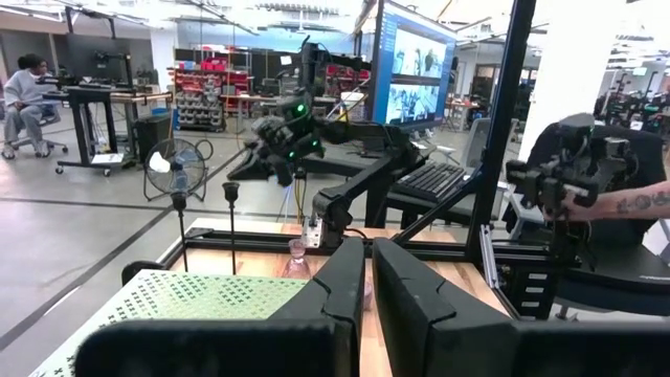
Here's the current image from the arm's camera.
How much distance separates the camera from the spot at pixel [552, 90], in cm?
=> That's 273.3 cm.
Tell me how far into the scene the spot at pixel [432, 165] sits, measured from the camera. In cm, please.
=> Looks like 121.0 cm.
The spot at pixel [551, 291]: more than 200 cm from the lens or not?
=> no
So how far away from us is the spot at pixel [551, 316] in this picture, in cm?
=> It's roughly 88.7 cm from the lens.
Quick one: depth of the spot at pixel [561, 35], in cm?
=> Estimated at 262.6 cm.
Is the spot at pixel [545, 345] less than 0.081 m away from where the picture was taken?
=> yes
